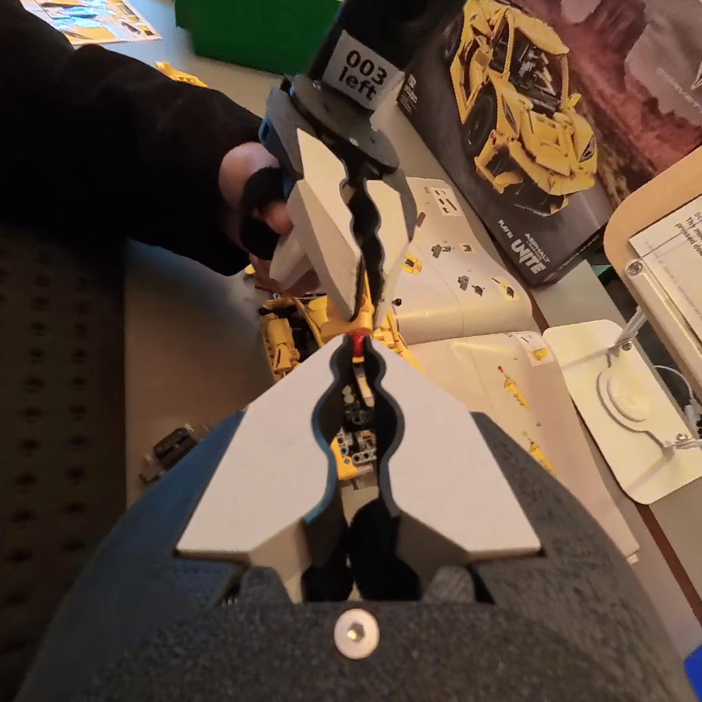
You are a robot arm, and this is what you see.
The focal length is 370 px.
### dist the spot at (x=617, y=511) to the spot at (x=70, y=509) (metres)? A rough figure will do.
0.48 m

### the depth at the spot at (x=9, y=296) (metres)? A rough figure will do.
0.27 m

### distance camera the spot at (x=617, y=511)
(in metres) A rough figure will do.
0.36 m

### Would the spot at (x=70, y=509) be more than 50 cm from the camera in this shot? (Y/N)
N

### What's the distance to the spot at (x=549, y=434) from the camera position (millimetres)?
381 mm

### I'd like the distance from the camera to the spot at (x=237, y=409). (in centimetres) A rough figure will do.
30 cm

